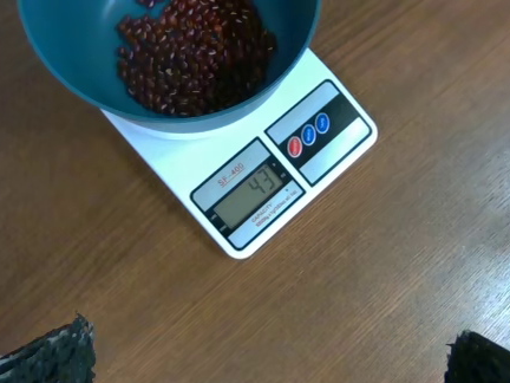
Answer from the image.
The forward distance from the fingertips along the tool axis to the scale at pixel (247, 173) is 19.9 centimetres.
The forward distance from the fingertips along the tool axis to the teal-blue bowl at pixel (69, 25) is 19.7 centimetres.
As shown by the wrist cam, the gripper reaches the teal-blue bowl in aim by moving up.
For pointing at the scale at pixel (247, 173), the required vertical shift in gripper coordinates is down.
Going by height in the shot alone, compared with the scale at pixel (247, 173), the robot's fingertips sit lower.
